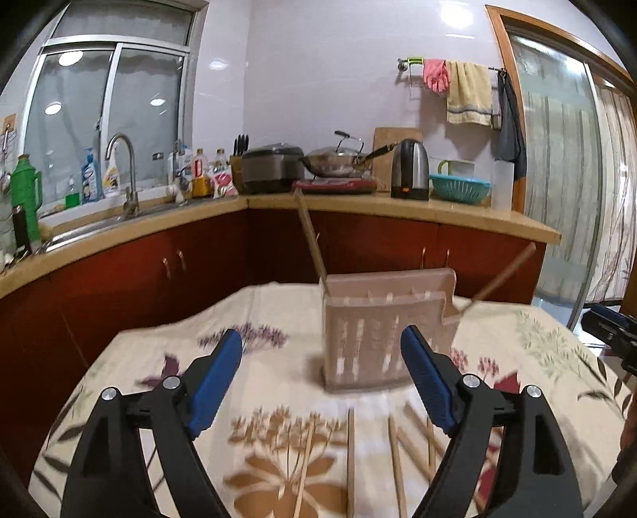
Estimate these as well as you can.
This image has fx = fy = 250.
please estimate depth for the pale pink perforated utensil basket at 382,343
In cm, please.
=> 26.6 centimeters
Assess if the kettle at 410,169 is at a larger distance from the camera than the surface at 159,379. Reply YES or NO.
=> YES
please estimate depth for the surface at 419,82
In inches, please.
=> 36.2 inches
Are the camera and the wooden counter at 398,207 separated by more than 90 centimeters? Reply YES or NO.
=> NO
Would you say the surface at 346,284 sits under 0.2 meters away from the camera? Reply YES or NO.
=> NO
